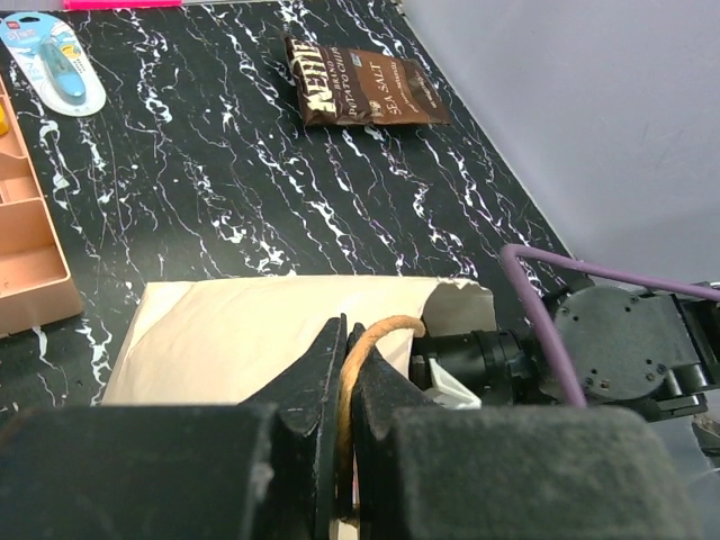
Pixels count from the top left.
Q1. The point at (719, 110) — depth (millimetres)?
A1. 580 mm, roughly.

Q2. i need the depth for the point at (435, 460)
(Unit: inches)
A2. I'd say 1.2 in.

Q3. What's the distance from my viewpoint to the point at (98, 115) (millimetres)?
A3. 534 mm from the camera.

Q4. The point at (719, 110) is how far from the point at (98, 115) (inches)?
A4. Around 31.5 in.

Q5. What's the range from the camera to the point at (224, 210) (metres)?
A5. 0.549 m from the camera.

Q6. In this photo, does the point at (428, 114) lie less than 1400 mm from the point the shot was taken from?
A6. yes

